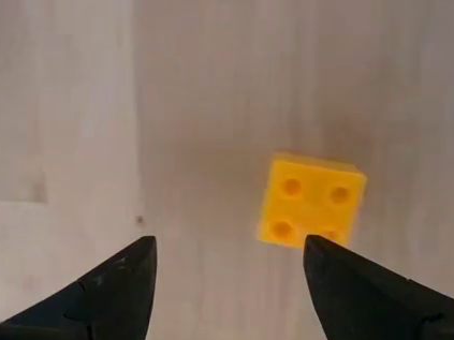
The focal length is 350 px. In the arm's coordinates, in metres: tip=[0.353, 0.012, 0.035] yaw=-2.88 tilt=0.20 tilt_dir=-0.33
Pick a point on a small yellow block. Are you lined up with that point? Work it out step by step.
Small yellow block: at (310, 201)
Going straight down, the gripper lands at: (241, 219)
Gap right in the picture ≈ 0.025 m
Gap up in the picture ≈ 0.015 m
Picture right, in the arm's axes = (cos(yaw), sin(yaw)) = (cos(-2.88), sin(-2.88)) = (-0.966, -0.259)
Picture up, in the arm's axes = (-sin(yaw), cos(yaw)) = (0.259, -0.966)
Move = gap right × picture right + gap up × picture up = 0.025 × (-0.966, -0.259) + 0.015 × (0.259, -0.966) = (-0.020, -0.021) m
Target = tip + move = (0.353, 0.012) + (-0.020, -0.021) = (0.333, -0.009) m
Length of the move = √((-0.020)² + (-0.021)²) = 0.029 m
Lined up (within 0.02 m)? 0.029 ≥ 0.02, so no
